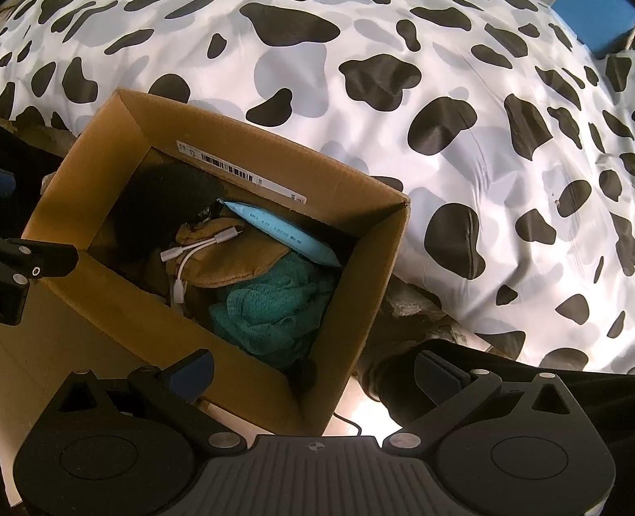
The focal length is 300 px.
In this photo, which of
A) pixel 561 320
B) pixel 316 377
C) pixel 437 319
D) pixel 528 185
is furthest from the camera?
pixel 437 319

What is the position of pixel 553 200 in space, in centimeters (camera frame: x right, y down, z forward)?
(23.3, -6.2, 23.7)

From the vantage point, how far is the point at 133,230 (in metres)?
0.266

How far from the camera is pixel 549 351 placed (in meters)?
0.273

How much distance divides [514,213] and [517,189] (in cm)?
2.2

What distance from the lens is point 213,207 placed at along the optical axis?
0.901 feet

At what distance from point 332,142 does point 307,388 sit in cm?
18.8

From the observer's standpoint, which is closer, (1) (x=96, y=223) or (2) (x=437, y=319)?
(1) (x=96, y=223)

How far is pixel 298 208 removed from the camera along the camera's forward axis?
0.839 feet

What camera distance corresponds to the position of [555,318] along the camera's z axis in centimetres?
24.5

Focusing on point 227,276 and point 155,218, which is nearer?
point 227,276

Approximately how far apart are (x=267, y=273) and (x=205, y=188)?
0.343 ft

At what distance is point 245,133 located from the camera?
19.7 centimetres

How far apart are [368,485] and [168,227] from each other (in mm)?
284

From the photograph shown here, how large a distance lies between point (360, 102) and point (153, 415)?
250mm

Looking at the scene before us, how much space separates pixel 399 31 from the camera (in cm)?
25.7

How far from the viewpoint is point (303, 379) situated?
0.210 meters

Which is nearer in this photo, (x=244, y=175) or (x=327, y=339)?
(x=327, y=339)

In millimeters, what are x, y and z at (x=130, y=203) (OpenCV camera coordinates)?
(-184, -56, 261)

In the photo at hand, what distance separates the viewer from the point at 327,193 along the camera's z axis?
0.726 ft

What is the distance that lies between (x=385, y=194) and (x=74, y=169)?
0.243 m

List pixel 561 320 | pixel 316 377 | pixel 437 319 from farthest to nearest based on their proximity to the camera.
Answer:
pixel 437 319 → pixel 561 320 → pixel 316 377

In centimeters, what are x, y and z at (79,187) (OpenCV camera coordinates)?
(-20.1, -6.4, 20.0)
